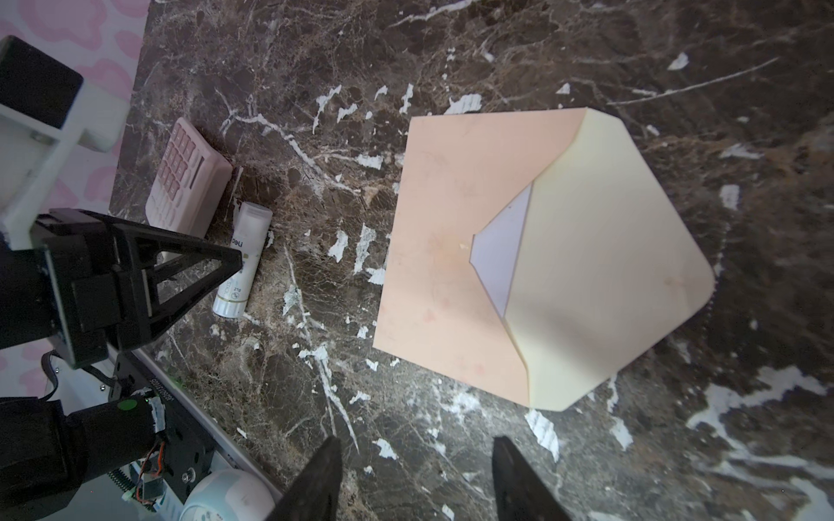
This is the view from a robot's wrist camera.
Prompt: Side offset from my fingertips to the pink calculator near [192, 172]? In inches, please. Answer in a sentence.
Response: To be in line with the pink calculator near [192, 172], the fingertips should slide 8 in left.

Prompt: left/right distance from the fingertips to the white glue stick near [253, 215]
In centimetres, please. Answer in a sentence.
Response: I need to move sideways to line up with the white glue stick near [253, 215], and the move is 14 cm left.

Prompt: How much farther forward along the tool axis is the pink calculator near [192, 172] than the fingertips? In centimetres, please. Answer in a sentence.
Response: The forward offset of the pink calculator near [192, 172] from the gripper's fingertips along the tool axis is 23 cm.

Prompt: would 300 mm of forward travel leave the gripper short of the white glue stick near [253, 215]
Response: no

